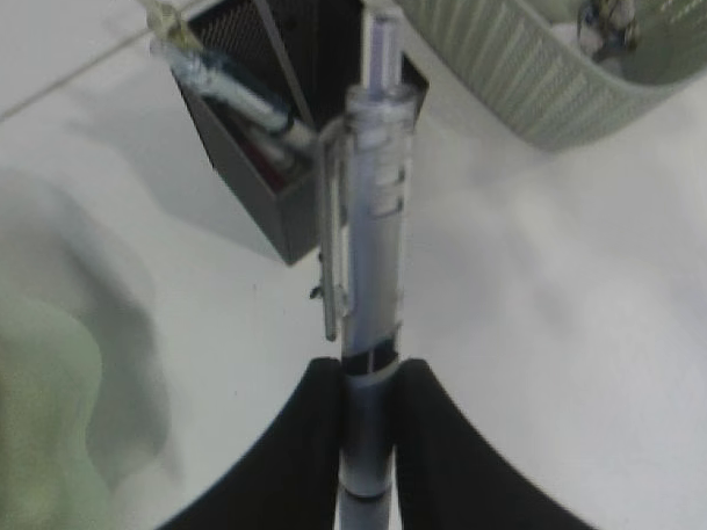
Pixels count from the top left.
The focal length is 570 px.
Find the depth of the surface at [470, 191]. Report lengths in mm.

Its depth is about 316 mm.

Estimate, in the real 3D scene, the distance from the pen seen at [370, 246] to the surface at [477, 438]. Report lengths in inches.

It's about 1.3 in.

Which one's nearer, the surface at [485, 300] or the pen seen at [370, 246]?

Closer: the pen seen at [370, 246]

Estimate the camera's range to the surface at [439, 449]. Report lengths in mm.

Around 84 mm.

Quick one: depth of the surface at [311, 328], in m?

About 0.292 m.

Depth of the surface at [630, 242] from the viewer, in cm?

Close to 31.6 cm.

